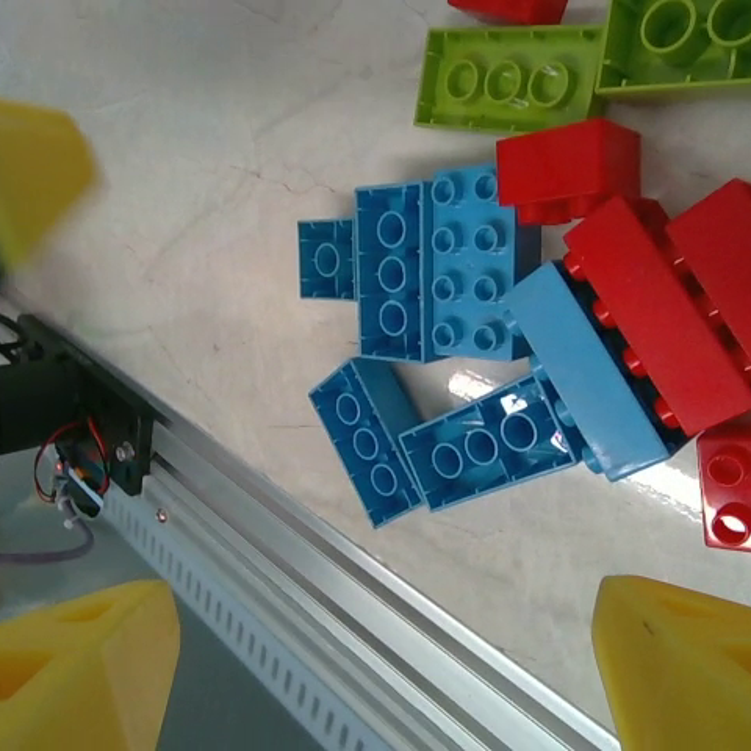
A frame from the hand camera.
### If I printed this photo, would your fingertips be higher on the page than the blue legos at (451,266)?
No.

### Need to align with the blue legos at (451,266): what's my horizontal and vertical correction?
Right by 2.5 cm, up by 1.3 cm.

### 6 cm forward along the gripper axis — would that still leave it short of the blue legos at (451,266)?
Yes.

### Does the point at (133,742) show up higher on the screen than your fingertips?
No.

